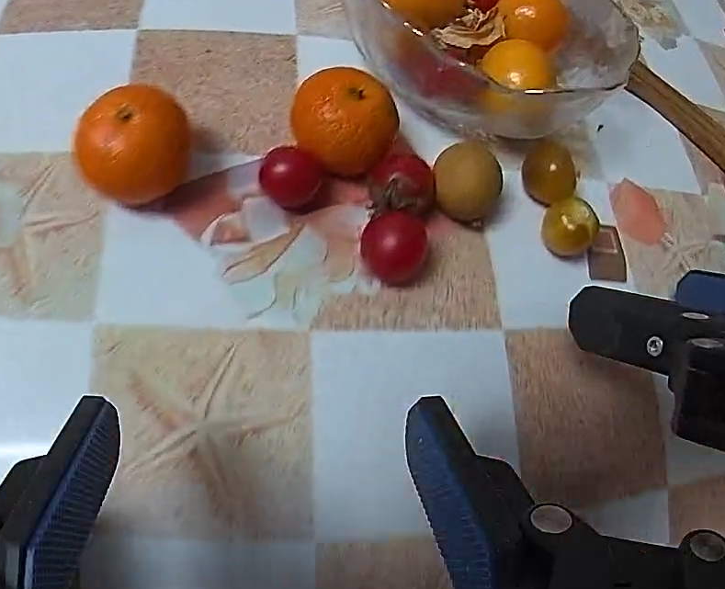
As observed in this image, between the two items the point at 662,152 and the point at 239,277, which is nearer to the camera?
the point at 239,277

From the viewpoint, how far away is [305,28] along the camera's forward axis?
0.22 metres

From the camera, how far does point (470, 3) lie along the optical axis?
8.63 inches

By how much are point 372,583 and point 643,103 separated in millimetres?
253

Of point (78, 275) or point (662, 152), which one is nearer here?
point (78, 275)

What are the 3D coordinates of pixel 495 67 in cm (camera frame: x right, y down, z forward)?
(5.3, -8.3, 19.7)

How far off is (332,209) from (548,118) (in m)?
0.09

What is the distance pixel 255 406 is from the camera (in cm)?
16.1

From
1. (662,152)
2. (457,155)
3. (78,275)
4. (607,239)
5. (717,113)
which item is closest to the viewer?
(78,275)

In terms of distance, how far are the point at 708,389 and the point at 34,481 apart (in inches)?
5.04

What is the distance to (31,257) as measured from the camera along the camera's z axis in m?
0.16

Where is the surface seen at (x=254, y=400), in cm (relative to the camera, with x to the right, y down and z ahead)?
(-3.1, 3.1, 16.2)

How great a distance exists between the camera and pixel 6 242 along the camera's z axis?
0.16 metres

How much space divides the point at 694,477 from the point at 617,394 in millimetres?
51

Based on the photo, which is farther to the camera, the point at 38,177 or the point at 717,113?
the point at 717,113

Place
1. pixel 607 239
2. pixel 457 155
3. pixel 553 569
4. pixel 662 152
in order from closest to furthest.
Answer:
pixel 553 569 → pixel 457 155 → pixel 607 239 → pixel 662 152

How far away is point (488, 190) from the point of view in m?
0.18

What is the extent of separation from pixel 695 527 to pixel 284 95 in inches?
9.15

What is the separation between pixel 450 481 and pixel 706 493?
16.1 cm

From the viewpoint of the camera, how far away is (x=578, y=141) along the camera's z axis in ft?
0.76

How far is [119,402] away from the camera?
0.497 ft

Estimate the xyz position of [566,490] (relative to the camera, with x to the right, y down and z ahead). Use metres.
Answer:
(0.070, 0.065, 0.173)

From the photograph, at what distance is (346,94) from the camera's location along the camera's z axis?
174mm
